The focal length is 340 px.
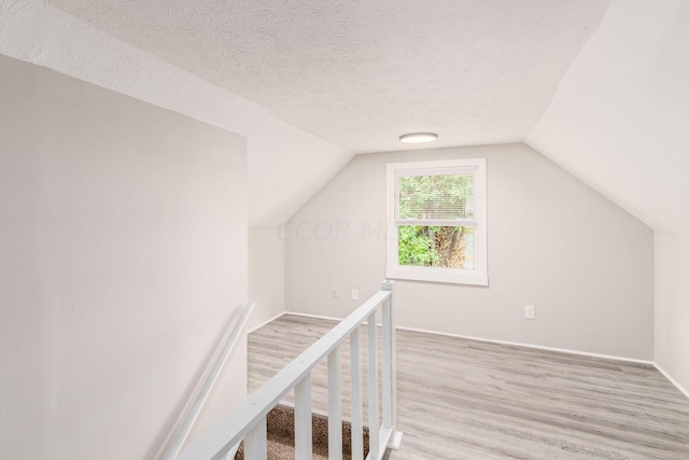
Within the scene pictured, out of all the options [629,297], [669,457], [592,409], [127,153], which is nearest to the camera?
[127,153]

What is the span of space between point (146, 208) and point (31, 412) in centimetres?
85

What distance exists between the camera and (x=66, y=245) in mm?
1271

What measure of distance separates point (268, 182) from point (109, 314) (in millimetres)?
1799

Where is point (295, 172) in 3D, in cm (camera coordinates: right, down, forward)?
(-47, -54, 323)

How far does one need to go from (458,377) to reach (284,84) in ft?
7.92

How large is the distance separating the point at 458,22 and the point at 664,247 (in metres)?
2.71

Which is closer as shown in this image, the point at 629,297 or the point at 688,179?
the point at 688,179

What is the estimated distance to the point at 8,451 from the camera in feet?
3.62

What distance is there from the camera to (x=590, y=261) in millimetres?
3033

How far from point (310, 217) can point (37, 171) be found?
3.02m

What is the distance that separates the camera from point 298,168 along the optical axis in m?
3.21

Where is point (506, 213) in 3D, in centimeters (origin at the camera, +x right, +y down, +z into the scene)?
(159, -16, 332)

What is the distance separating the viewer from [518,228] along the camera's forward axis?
3.28 meters

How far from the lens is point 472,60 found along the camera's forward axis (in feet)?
4.99

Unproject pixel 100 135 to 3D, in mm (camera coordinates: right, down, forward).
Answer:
(-999, -388, 1390)

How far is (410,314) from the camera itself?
3.71 meters

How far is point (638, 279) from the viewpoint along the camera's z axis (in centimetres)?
290

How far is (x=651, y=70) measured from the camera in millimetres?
1167

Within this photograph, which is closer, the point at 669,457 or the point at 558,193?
the point at 669,457

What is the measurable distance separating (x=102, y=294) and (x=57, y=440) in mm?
528

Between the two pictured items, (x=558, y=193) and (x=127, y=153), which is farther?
(x=558, y=193)

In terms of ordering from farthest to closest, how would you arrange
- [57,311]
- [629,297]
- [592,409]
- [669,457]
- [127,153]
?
[629,297] → [592,409] → [669,457] → [127,153] → [57,311]
